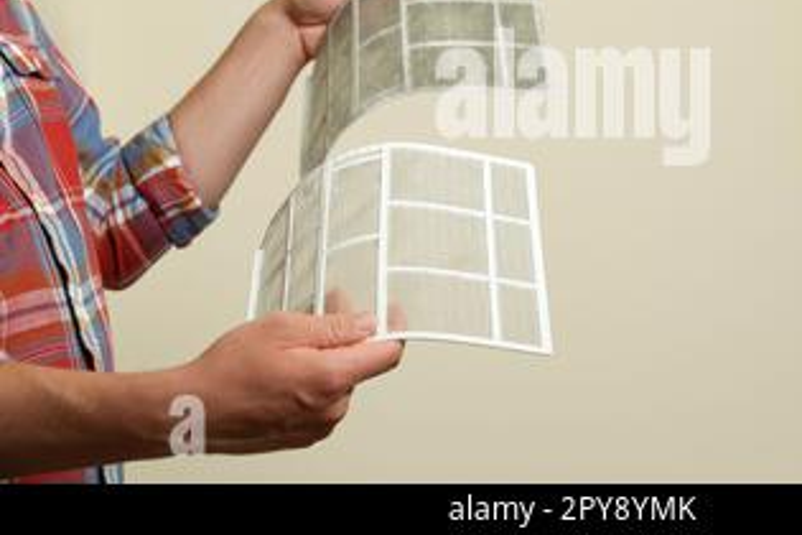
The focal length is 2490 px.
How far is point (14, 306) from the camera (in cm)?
237.8
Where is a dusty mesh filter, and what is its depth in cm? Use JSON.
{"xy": [413, 248], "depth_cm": 229.7}
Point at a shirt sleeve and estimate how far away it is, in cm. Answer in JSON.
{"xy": [128, 184], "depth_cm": 265.9}
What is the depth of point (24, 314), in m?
2.385
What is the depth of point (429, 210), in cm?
233.9
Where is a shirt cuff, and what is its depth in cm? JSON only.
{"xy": [166, 184], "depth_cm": 265.6}
